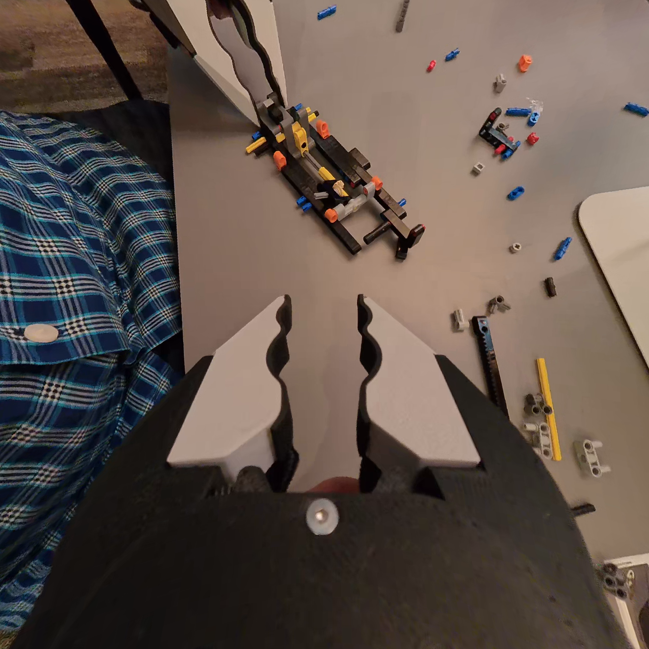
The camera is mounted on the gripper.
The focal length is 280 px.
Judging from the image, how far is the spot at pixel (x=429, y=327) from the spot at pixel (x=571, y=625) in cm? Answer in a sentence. Taking depth into account, the spot at pixel (x=429, y=327) and the spot at pixel (x=571, y=625) are 19.3 centimeters apart.
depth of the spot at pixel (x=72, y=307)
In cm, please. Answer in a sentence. From where the picture was taken, the spot at pixel (x=72, y=307) is about 13.9 centimeters away.
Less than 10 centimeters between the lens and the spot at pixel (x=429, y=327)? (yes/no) No.
